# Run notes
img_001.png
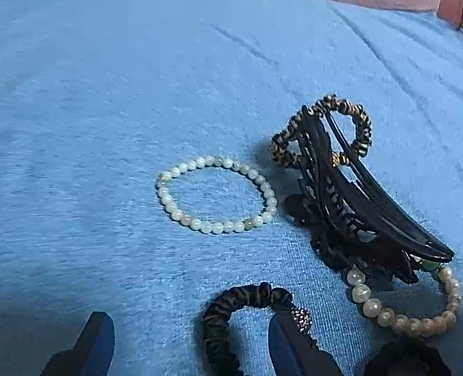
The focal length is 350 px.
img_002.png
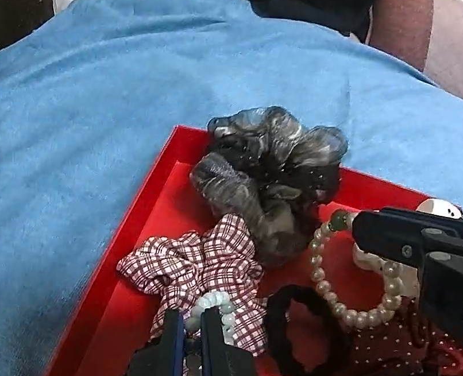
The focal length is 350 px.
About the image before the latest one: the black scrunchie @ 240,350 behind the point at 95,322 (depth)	3.6 centimeters
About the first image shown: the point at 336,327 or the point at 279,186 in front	The point at 336,327
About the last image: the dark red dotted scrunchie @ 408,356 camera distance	14.5 centimeters
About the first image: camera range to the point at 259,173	21.0 centimeters
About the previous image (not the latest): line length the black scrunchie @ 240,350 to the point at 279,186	10.0 centimeters
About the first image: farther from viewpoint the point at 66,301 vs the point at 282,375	The point at 66,301
